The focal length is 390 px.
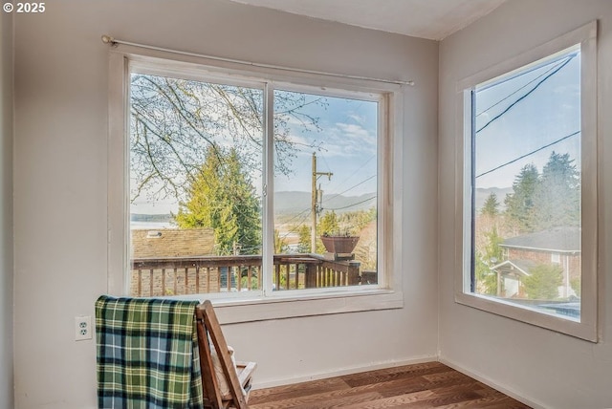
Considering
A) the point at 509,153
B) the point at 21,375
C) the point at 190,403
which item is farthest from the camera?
the point at 509,153

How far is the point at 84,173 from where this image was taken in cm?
211

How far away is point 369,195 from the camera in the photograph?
2.88m

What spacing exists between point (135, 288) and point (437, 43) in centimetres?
272

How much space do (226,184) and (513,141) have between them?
182 centimetres

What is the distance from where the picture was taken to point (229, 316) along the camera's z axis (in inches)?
93.1

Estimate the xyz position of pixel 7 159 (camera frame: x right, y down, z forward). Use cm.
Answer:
(-147, -22, 191)

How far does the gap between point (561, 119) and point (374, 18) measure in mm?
1317

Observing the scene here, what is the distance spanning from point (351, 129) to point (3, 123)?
6.65 ft

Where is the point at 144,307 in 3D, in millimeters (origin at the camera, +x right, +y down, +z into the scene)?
(-601, 383, 1448)

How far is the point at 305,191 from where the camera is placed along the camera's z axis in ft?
8.82

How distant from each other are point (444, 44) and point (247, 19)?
1484 millimetres

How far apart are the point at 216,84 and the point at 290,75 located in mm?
479

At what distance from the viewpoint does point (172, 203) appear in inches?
93.0

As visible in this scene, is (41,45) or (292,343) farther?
(292,343)

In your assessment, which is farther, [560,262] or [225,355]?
[560,262]

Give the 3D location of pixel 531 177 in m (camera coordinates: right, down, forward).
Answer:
(1.33, -0.16, 2.30)

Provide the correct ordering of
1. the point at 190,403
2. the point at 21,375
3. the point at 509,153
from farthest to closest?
the point at 509,153 → the point at 21,375 → the point at 190,403

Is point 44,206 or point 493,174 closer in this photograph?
point 44,206

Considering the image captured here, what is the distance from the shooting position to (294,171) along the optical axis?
8.70 feet

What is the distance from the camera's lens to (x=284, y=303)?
2.50m

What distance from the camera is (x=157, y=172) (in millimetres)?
2330

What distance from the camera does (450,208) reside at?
111 inches
